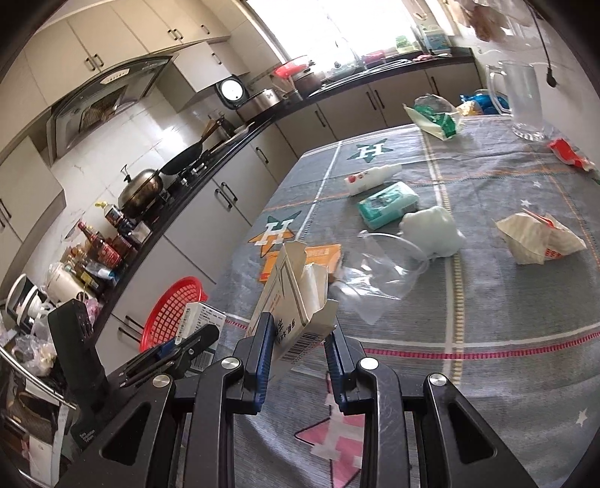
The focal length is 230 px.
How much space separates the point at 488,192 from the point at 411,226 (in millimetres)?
161

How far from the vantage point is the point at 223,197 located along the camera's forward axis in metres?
1.110

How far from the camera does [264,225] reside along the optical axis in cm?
43.2

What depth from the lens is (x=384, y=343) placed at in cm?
18.3

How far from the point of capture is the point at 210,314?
0.717 ft

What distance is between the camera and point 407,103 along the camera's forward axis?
3.333ft

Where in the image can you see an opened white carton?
[296, 296]

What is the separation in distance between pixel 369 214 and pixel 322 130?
1.397 meters

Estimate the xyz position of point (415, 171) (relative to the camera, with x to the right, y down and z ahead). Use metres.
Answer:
(0.194, -0.142, 0.317)

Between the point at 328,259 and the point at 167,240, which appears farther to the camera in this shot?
the point at 167,240

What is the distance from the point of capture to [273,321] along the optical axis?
0.115 metres

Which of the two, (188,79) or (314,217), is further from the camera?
(188,79)

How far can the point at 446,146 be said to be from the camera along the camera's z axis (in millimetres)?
319

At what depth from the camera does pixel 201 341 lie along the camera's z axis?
0.612 feet

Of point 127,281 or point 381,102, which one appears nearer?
point 127,281

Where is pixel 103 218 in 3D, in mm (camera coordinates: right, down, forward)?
(-1135, -241, 985)

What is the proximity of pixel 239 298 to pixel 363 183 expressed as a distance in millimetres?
256

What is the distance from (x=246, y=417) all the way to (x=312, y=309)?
0.544 ft
